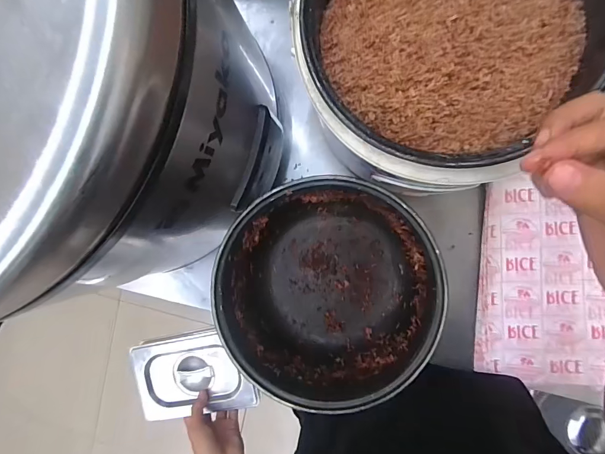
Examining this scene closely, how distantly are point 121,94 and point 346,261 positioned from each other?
0.37 meters

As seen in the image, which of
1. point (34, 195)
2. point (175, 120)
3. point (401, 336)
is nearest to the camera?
point (34, 195)

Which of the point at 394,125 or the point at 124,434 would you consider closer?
the point at 394,125

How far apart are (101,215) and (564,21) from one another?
1.227 feet

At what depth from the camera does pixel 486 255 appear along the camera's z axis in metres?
0.46

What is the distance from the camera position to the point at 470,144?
307 millimetres

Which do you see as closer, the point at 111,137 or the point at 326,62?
the point at 111,137

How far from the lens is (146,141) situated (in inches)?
7.27

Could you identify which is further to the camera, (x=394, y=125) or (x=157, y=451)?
(x=157, y=451)

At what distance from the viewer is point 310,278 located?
493 mm

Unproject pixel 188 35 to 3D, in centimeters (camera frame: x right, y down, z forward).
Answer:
(-6.2, -10.4, 19.6)

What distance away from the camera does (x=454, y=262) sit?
47.4cm

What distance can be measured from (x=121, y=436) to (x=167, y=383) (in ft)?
5.42

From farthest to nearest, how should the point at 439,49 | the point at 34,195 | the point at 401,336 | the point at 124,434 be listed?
the point at 124,434
the point at 401,336
the point at 439,49
the point at 34,195

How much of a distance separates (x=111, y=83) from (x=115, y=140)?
25 mm

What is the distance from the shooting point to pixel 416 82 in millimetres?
303

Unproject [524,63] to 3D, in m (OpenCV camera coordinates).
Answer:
(0.182, -0.134, 0.295)

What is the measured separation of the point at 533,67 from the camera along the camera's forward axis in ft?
0.96

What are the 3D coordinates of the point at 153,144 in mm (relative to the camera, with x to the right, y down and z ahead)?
(-79, -43, 189)

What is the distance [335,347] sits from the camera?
478 millimetres

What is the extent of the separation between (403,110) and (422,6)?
83 millimetres

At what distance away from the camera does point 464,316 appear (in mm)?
470
